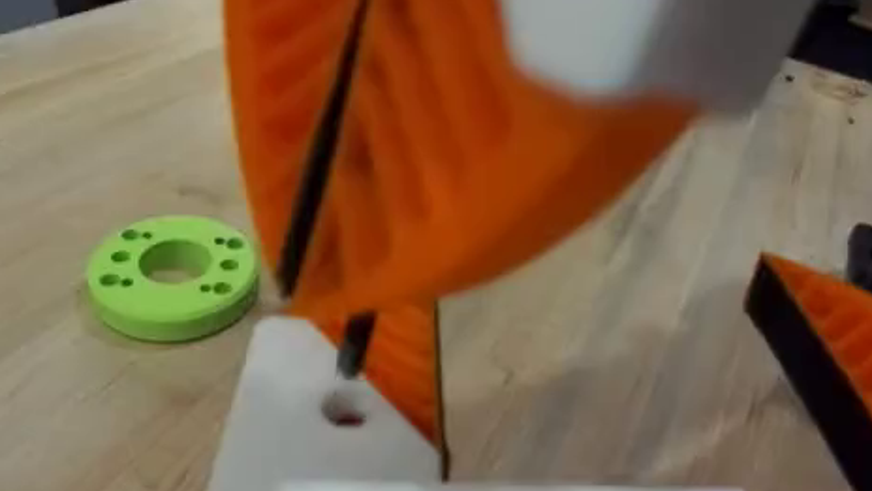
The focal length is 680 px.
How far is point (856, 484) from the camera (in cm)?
12.3
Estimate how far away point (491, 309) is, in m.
0.41
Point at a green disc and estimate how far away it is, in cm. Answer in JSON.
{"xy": [171, 268], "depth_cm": 39.4}
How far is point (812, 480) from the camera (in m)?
0.35
